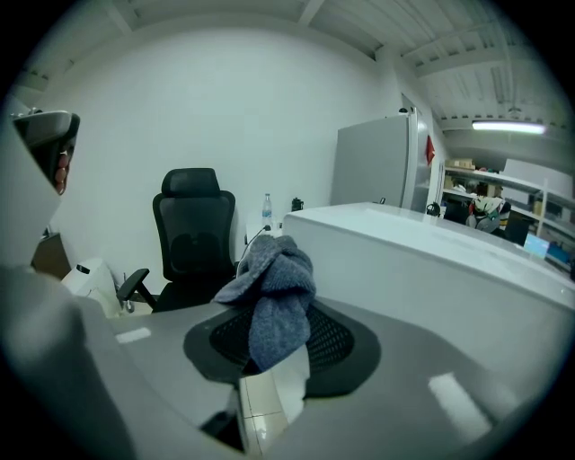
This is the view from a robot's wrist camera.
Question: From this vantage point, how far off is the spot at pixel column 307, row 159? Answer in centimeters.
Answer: 92.7 cm

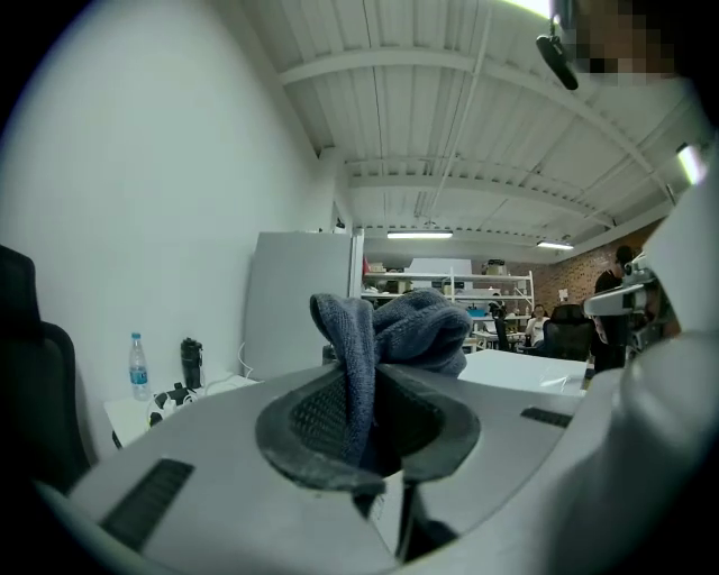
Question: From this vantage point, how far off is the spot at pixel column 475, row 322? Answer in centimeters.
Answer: 281.9 cm

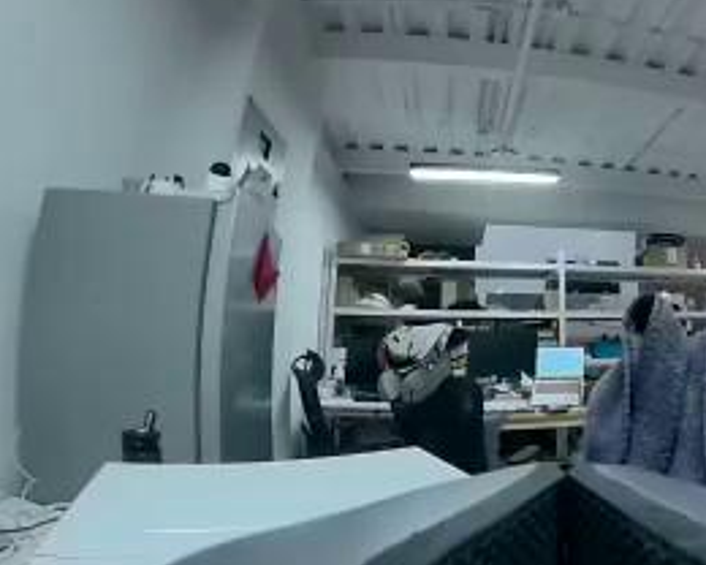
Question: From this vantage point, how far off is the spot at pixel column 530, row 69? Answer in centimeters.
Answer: 202.3 cm

